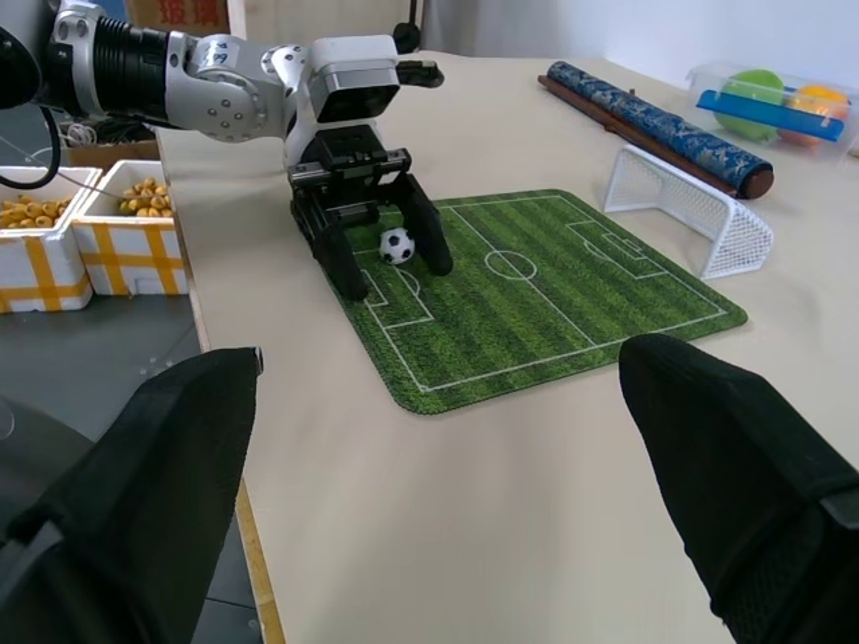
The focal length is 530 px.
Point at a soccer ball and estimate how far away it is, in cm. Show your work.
Location: (397, 247)
Edge pixels: (397, 228), (397, 263)
Apparent span = 263 - 228 = 35 px
True span ≈ 2.2 cm
Depth = focal length * true span / apparent span = 530 * 2.2 / 35 = 33.3 cm
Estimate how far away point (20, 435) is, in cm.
38.0
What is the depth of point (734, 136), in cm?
65.2
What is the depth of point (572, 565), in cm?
18.6
